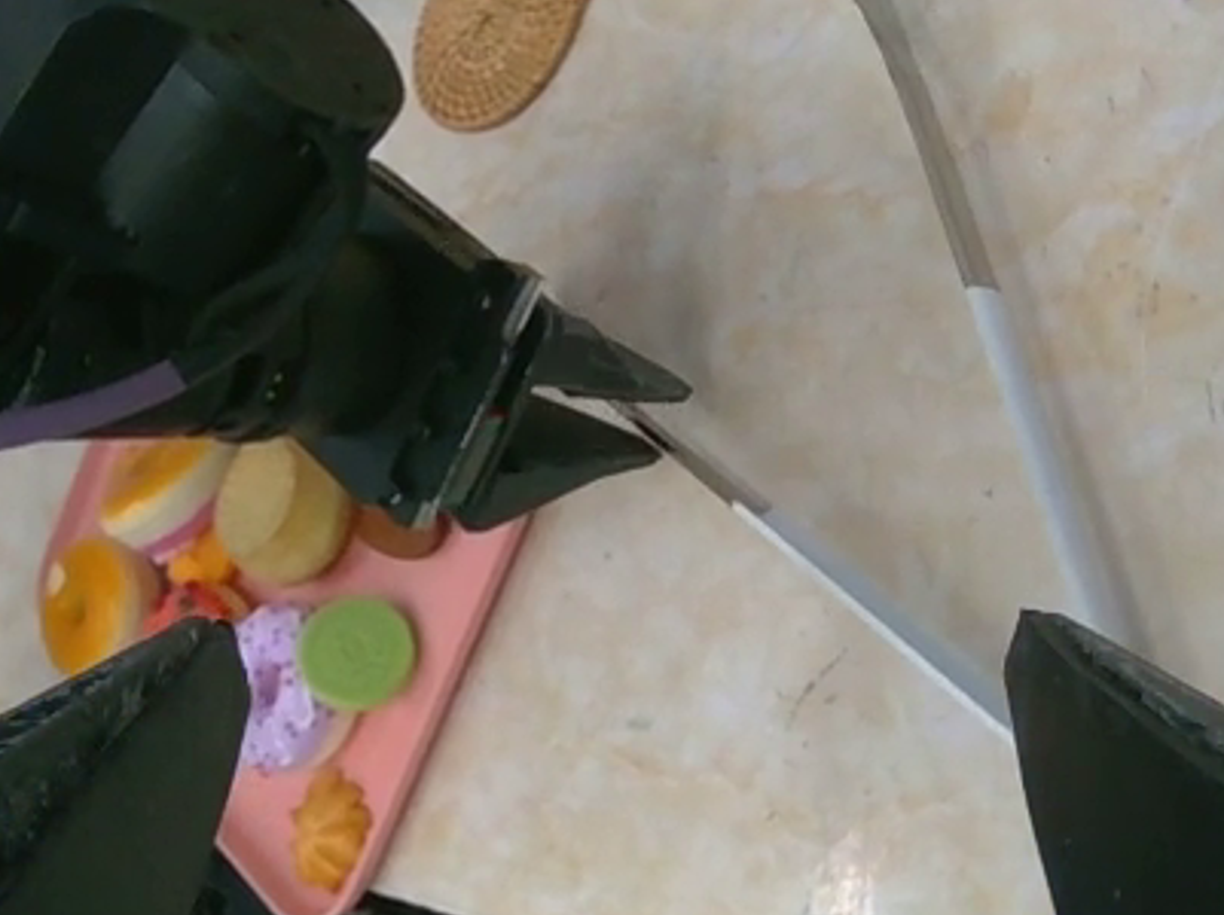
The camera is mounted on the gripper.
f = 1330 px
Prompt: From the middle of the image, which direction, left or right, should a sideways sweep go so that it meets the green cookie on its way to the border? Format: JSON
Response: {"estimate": "left"}

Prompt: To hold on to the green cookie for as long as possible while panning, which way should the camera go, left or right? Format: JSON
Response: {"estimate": "left"}

